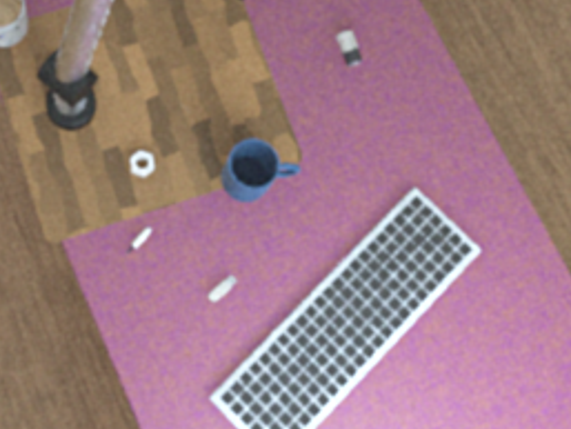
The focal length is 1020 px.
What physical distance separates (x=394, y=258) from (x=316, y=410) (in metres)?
0.245

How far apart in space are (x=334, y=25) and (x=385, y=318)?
1.490 ft

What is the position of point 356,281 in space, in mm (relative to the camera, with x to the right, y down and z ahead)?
(100, 94, 1528)

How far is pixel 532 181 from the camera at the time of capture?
2559mm

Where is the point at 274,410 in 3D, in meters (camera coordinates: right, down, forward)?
(-0.018, 0.270, 1.477)

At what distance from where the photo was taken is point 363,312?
1522 millimetres

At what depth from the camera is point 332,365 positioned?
1501 millimetres

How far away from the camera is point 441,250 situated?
155.7 cm

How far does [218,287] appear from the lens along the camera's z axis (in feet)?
4.923

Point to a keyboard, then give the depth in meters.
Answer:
(343, 327), 1.516 meters

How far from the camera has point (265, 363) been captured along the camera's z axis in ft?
4.875

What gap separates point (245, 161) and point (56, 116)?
0.290 meters

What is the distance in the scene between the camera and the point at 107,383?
90.96 inches

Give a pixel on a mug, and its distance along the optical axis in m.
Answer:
[254, 170], 1.544 m

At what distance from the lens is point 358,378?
1.508 meters

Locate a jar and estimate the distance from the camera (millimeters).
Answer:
(1, 12), 1429 millimeters
